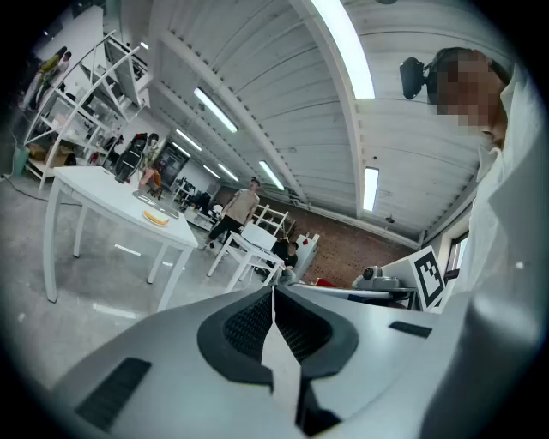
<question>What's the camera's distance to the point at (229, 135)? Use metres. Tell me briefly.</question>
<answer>3.16 m, roughly.</answer>
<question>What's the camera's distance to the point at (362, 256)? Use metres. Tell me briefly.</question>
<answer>2.83 m, roughly.</answer>
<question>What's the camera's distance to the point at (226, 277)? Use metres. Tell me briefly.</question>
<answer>1.99 m, roughly.</answer>
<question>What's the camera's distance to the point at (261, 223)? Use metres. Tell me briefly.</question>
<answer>4.51 m, roughly.</answer>
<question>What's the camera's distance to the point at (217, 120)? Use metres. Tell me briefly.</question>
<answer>2.73 m, roughly.</answer>
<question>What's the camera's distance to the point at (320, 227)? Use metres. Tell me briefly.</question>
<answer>3.70 m, roughly.</answer>
